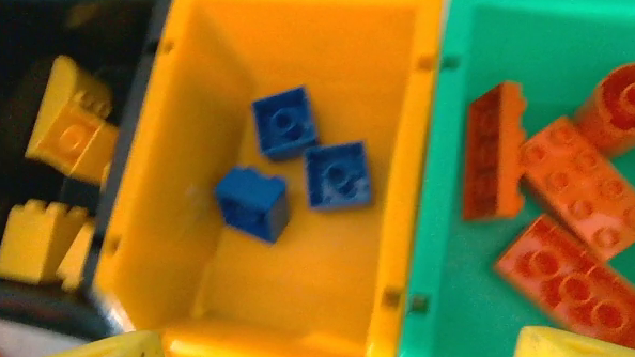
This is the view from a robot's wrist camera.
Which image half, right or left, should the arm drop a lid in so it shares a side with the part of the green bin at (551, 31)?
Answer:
right
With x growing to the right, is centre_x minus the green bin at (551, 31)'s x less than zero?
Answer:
yes
